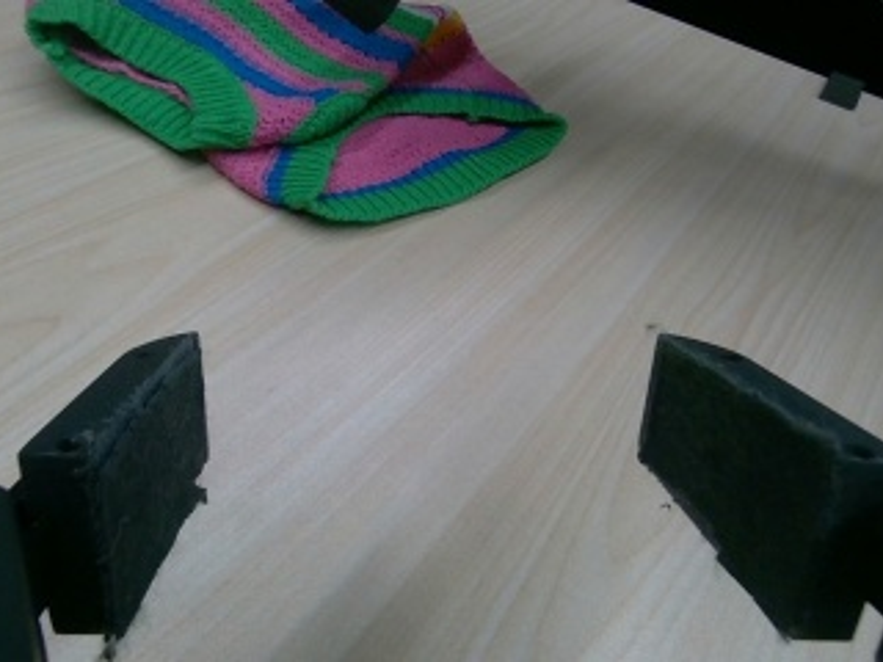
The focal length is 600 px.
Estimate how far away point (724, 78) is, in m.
0.365
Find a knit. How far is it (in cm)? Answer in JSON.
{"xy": [362, 125], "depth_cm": 27.1}
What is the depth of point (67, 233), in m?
0.212
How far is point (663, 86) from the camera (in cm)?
34.7
